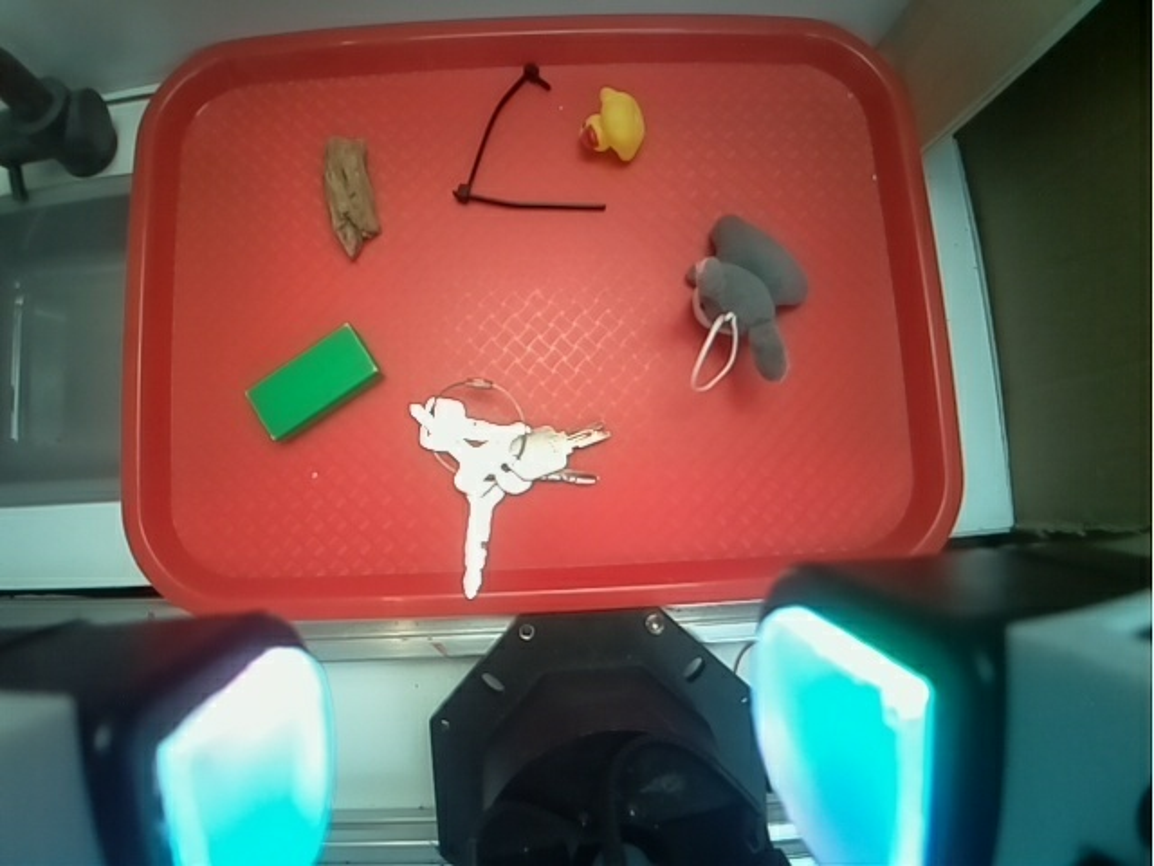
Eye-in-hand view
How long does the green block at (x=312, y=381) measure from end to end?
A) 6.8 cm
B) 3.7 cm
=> A)
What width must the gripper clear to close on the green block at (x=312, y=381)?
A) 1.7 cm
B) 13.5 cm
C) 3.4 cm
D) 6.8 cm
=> C)
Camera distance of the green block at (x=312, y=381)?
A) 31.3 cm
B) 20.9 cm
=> A)
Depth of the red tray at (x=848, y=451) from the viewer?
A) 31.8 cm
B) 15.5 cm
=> A)
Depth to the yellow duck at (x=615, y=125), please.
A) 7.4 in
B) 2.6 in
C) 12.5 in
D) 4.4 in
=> C)
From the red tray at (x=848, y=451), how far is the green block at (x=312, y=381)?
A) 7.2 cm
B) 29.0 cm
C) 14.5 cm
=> B)
